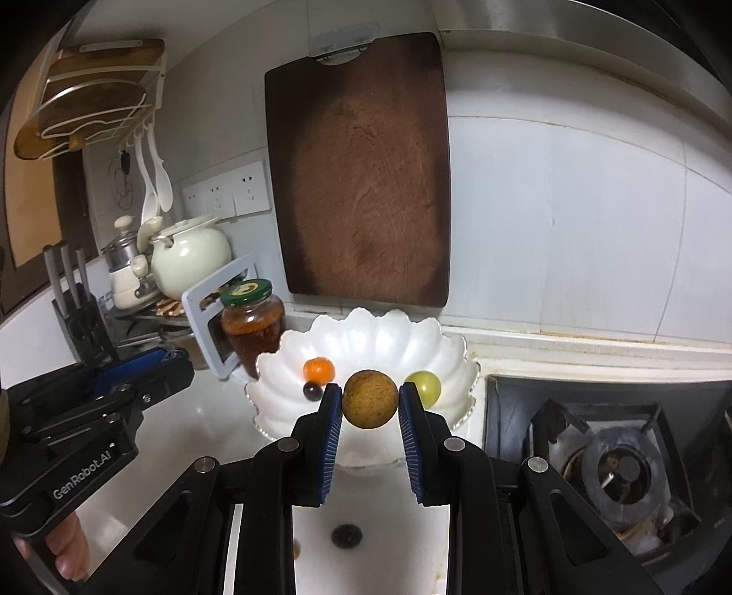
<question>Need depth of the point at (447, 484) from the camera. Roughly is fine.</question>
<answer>7 cm.</answer>
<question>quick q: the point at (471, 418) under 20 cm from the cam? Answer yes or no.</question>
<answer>No.</answer>
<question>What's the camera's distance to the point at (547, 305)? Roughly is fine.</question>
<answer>37 cm.</answer>
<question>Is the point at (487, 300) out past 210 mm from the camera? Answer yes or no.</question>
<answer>Yes.</answer>
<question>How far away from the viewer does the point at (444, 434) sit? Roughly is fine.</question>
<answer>9 cm.</answer>
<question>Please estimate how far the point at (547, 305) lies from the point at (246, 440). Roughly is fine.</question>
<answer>47 cm.</answer>
